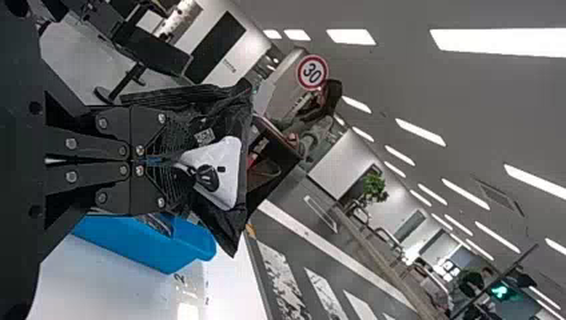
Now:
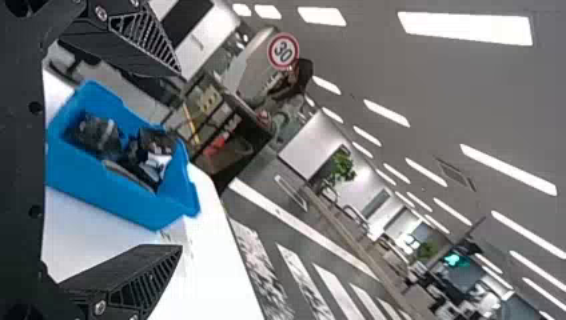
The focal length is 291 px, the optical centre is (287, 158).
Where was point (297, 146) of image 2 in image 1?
[326, 165]
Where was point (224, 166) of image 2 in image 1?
[253, 187]
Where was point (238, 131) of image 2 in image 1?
[265, 153]
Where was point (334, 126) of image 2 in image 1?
[365, 144]
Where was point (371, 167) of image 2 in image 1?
[405, 187]
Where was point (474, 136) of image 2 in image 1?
[520, 156]
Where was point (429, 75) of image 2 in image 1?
[466, 92]
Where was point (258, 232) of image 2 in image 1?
[286, 256]
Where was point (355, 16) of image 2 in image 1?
[383, 36]
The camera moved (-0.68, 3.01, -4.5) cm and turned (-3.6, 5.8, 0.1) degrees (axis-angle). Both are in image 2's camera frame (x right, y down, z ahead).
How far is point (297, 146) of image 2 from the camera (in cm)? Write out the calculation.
Same point in image 1: (326, 165)
Lens distortion: small
With the camera's turn undone = (326, 165) rotated by (3.6, -5.8, -0.1) degrees = (296, 147)
Disparity in x = 296 − 297 = -1 px, too small to triangulate
Estimated depth ≈ 651.4 cm
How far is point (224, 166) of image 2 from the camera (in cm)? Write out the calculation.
Same point in image 1: (253, 187)
Lens distortion: small
With the camera's turn undone = (253, 187) rotated by (3.6, -5.8, -0.1) degrees = (223, 169)
Disparity in y = 169 − 166 = 3 px, too small to triangulate
Estimated depth ≈ 213.3 cm
